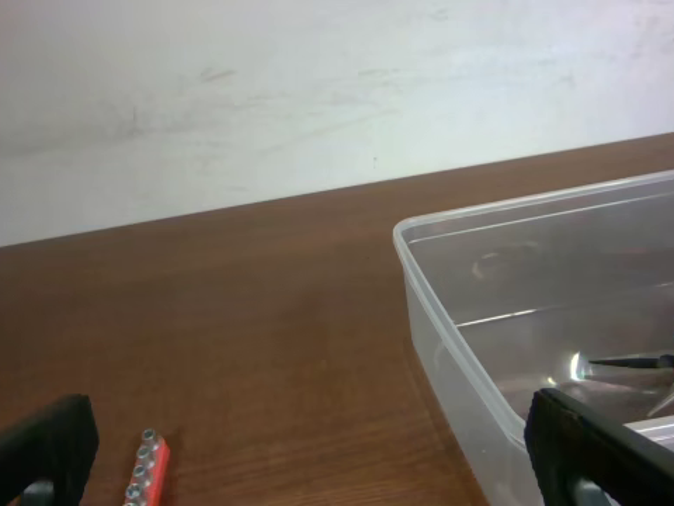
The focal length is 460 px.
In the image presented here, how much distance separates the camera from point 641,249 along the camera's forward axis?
35.3 centimetres

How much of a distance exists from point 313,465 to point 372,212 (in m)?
0.34

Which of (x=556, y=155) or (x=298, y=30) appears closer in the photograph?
(x=298, y=30)

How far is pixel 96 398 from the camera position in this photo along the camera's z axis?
338mm

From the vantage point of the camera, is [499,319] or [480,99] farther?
[480,99]

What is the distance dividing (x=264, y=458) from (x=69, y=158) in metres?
0.48

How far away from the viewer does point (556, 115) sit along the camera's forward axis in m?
0.64

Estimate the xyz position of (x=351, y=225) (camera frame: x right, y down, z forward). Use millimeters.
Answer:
(17, -32, 535)

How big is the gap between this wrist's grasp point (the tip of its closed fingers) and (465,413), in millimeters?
152

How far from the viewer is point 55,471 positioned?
0.08 metres

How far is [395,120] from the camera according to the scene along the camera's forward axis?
1.983ft

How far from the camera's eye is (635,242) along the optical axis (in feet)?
1.14

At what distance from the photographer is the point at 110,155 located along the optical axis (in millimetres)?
567

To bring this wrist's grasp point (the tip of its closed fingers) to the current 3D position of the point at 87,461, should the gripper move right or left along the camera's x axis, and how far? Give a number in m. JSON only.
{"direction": "left", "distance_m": 0.045}

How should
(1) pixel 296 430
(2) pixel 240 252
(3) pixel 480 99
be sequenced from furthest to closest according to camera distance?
(3) pixel 480 99, (2) pixel 240 252, (1) pixel 296 430

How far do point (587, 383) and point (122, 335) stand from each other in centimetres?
37.2

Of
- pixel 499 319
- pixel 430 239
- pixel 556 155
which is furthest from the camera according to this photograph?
pixel 556 155

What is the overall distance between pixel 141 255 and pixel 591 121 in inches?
24.73

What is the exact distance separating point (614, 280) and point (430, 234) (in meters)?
0.16

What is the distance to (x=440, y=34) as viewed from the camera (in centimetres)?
56.5

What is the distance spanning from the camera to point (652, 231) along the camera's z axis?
0.35 m

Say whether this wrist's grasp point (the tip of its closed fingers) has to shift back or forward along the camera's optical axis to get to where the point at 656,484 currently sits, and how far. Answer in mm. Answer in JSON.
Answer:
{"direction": "back", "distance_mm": 32}

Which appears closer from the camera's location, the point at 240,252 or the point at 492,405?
the point at 492,405

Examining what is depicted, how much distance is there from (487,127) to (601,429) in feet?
2.00

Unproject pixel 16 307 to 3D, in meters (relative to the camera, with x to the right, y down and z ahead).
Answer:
(-0.340, 0.057, 0.463)

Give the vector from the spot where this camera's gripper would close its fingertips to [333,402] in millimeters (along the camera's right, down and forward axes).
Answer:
(3, 69, 217)

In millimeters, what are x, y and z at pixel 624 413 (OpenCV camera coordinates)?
(174, 98, 283)
